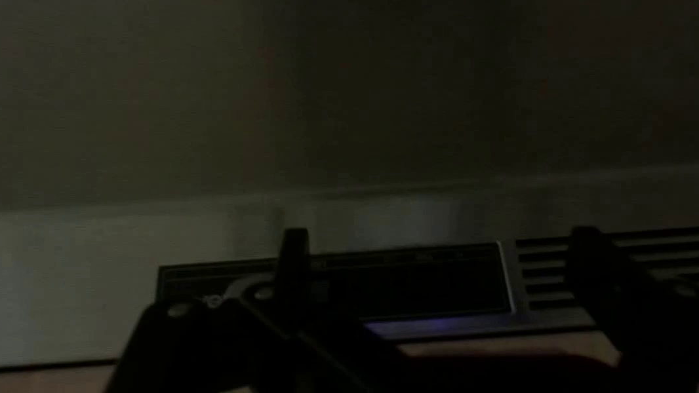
pixel (101, 348) z-depth	19.4 cm
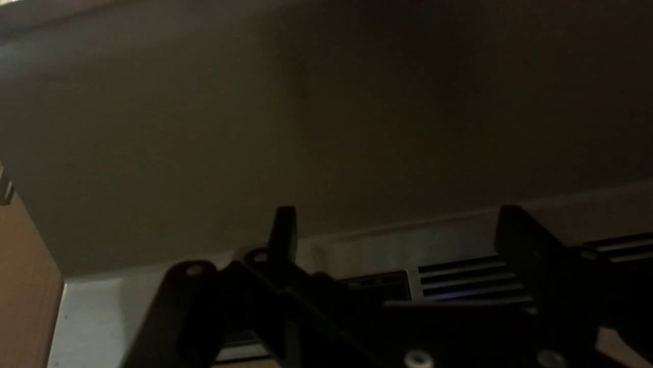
pixel (150, 210) z-depth	22.0 cm
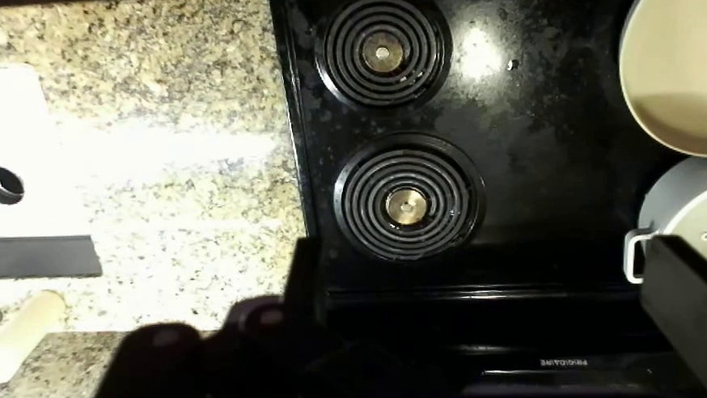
pixel (51, 265) z-depth	115.3 cm
